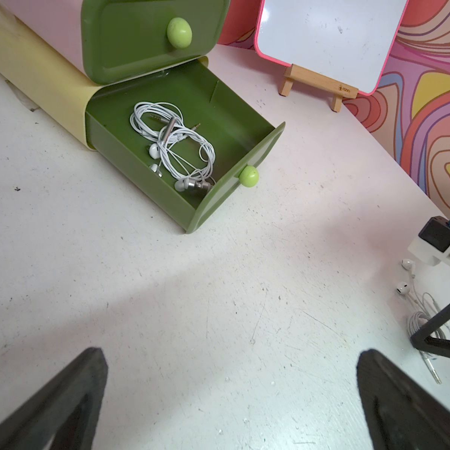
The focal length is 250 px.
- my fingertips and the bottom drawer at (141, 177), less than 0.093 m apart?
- No.
